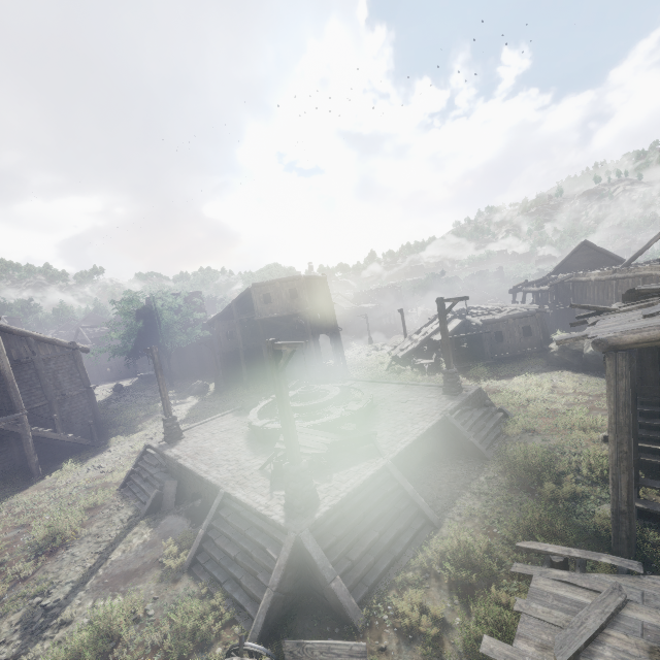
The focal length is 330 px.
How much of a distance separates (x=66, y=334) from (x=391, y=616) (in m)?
76.1

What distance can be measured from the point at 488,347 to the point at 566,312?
14250mm

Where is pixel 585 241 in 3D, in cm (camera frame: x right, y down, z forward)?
(2763, -954, 3572)

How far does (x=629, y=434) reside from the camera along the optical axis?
7301 mm

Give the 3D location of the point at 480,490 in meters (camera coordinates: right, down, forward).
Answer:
(5.02, 5.36, 11.04)

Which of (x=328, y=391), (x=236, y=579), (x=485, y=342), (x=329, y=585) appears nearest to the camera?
(x=329, y=585)

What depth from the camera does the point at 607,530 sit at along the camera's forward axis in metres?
8.55

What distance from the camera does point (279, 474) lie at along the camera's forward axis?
11148 mm

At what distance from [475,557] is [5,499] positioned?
2139cm

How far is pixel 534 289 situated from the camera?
34312 millimetres

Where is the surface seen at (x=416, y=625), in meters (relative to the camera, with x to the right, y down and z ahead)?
(1.80, 6.19, 6.91)

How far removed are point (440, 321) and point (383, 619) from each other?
1189cm

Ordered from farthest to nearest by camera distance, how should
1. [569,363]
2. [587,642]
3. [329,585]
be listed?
[569,363] > [329,585] > [587,642]

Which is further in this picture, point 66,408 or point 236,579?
point 66,408

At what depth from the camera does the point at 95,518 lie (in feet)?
44.1

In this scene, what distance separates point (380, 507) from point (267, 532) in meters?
3.24

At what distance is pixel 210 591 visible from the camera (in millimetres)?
8844

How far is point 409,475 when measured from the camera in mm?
11547

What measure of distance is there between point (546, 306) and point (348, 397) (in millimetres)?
28819

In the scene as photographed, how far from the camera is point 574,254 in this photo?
36281mm

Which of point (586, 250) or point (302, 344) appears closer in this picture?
point (302, 344)

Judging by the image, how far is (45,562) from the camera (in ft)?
36.7

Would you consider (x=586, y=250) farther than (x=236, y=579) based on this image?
Yes
